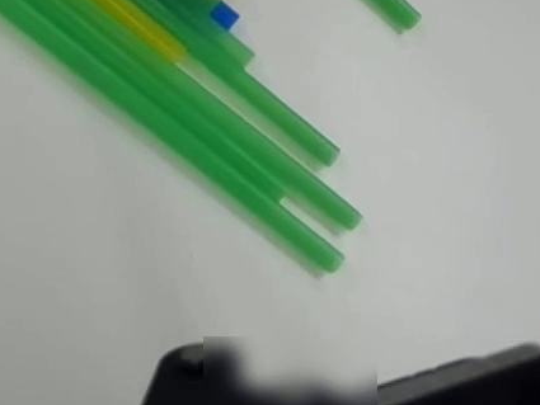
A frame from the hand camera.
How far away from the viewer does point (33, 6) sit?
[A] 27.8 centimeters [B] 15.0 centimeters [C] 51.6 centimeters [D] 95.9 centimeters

[A]

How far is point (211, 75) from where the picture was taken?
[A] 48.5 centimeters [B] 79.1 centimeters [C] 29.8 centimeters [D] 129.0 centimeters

[C]

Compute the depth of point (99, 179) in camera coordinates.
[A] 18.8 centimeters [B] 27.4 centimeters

[B]

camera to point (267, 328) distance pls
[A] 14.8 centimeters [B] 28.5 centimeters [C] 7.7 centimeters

[B]

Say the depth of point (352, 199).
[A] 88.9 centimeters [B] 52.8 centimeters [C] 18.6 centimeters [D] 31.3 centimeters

[D]

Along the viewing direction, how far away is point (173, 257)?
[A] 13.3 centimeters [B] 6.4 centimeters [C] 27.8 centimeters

[C]

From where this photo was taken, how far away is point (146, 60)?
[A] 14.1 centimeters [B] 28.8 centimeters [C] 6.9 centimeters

[B]

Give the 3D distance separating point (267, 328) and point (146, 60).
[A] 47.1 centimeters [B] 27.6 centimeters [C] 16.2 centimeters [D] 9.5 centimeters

[D]

